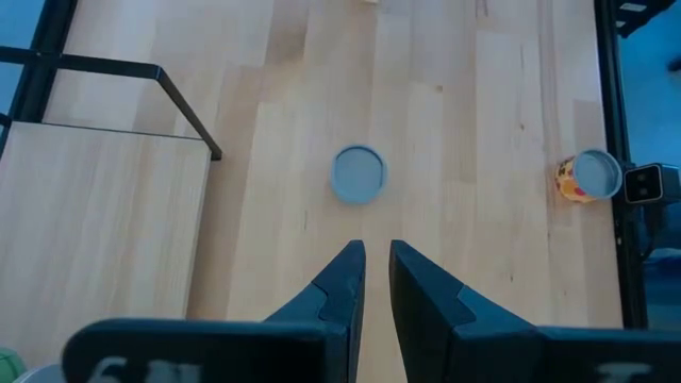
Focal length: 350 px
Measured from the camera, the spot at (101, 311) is 320 millimetres away.
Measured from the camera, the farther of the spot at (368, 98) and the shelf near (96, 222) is the spot at (368, 98).
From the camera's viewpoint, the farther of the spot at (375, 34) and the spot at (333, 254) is the spot at (375, 34).
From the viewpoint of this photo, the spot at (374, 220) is 414 millimetres away.
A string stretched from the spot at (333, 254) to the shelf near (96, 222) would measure 244 millimetres.
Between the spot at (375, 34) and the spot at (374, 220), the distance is 259 millimetres.
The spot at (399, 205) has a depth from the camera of 421 millimetres.
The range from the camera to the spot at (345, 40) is 465 millimetres.
